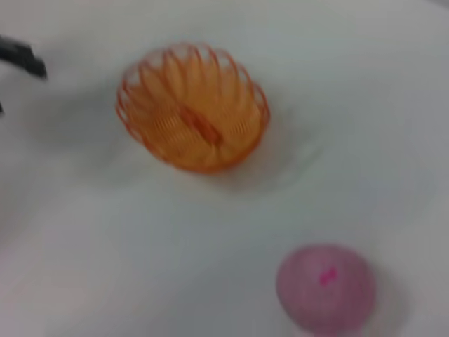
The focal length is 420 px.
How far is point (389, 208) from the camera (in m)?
0.343
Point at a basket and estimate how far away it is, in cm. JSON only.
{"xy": [193, 107], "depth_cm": 45.0}
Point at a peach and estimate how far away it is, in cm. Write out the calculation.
Location: (326, 286)
Endpoints: (276, 290), (376, 290)
Size in pixels = 376 − 276 = 100 px
Real size ≈ 6.9 cm
Distance from the camera = focal length × real size ÷ size in pixels = 420 × 6.9 ÷ 100 = 29.0 cm
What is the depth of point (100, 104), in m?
0.500
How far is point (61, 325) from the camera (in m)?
0.359
